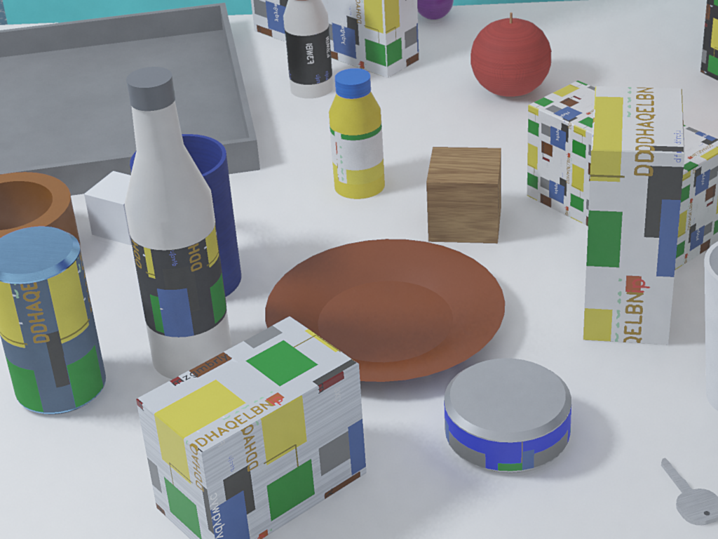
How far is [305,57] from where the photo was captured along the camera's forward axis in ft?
4.445

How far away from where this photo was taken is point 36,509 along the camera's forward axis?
0.928 m

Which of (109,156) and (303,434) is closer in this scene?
(303,434)

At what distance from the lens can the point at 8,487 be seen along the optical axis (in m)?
0.947

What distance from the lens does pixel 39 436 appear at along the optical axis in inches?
38.91

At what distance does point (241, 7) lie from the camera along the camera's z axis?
5.839ft

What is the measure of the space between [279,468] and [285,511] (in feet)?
0.124

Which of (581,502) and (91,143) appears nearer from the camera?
(581,502)

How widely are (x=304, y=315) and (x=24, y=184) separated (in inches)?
11.23

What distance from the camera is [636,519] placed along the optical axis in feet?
2.920

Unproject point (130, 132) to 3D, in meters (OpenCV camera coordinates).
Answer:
(-0.216, -0.130, 1.338)

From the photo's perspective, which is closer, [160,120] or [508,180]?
[160,120]

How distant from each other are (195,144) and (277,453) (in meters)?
0.323

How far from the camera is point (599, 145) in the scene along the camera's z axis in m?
0.954

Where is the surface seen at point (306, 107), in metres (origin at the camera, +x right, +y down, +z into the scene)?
(-0.051, -0.156, 1.365)

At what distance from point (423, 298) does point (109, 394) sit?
0.250 metres

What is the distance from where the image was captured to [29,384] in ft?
3.246

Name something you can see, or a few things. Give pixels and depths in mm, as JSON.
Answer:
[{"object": "key", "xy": [693, 500], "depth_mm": 896}]
